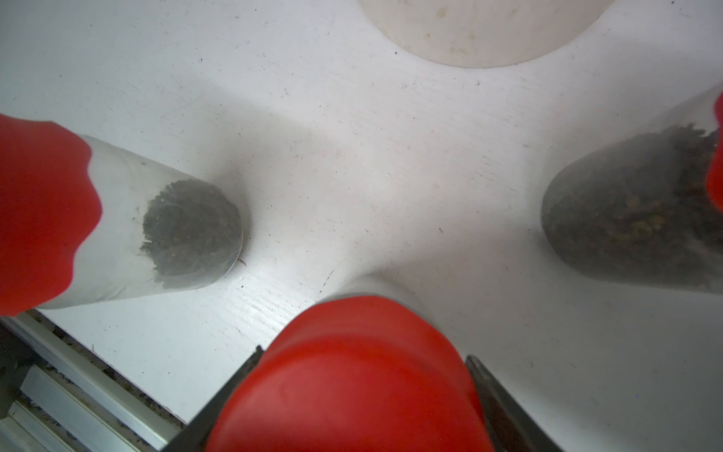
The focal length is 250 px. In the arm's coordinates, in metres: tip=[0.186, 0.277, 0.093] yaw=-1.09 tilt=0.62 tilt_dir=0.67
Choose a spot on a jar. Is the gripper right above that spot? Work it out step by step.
Jar: pixel (633, 204)
Going straight down, the gripper lands at: (381, 321)
Gap right in the image ~ 0.104 m
Gap up in the image ~ 0.059 m
Image right, in the arm's axes = (cos(yaw), sin(yaw)) = (cos(-1.09), sin(-1.09)) = (0.462, -0.887)
Image up, in the arm's axes = (-sin(yaw), cos(yaw)) = (0.887, 0.462)
Move = gap right * image right + gap up * image up = 0.104 * (0.462, -0.887) + 0.059 * (0.887, 0.462) = (0.100, -0.065) m
Target = tip + move = (0.186, 0.277) + (0.100, -0.065) = (0.286, 0.212) m
Length of the move = sqrt(0.100**2 + (-0.065)**2) = 0.119 m
Lined up (within 0.02 m)? 0.119 >= 0.02, so no
